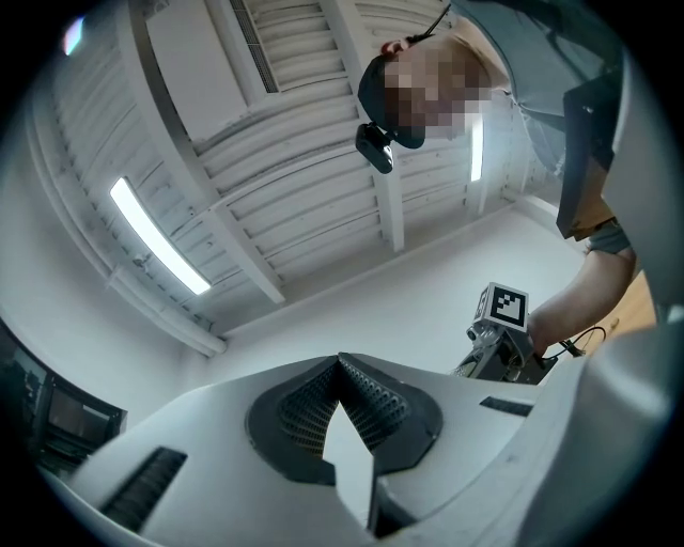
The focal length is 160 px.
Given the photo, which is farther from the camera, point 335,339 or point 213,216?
point 335,339

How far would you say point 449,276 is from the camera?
1.526 m

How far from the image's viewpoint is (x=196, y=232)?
1.263 metres

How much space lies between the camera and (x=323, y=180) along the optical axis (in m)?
1.376

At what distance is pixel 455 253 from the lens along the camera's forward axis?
1.685 metres

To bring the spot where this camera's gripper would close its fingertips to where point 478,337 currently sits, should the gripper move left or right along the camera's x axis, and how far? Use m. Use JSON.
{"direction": "right", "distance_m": 0.225}

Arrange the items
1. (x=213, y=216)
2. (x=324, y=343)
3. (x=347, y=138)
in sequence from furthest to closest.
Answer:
1. (x=324, y=343)
2. (x=347, y=138)
3. (x=213, y=216)

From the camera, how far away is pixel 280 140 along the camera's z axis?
3.529 feet

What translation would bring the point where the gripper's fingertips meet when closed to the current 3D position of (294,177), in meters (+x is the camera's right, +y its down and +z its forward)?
(-0.418, -0.856, 1.184)

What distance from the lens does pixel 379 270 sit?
5.993 feet

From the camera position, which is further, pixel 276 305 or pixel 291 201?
pixel 276 305

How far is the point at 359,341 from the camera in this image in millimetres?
1403

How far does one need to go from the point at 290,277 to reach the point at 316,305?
18.33 inches

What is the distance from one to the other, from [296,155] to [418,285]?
1703mm

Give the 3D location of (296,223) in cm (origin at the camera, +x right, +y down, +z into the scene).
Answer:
(-44.1, -44.3, 154.9)

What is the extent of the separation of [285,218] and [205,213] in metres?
0.709

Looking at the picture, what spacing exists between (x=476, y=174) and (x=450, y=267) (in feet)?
3.289

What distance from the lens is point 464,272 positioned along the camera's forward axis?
148.2 centimetres

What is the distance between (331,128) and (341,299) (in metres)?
1.693

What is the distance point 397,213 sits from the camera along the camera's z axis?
149.2 cm

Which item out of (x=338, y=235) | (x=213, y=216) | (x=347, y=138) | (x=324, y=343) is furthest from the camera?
(x=338, y=235)

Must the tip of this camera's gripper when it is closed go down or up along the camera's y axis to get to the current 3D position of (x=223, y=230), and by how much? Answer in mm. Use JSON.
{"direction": "up", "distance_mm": 362}

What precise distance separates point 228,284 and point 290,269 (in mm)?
788

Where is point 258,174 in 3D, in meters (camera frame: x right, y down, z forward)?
(-0.709, -0.803, 1.183)

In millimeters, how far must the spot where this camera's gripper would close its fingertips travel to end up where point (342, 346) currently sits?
1476

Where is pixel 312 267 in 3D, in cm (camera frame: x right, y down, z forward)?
(-33.7, -0.5, 191.2)

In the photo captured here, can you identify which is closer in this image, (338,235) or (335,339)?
(335,339)
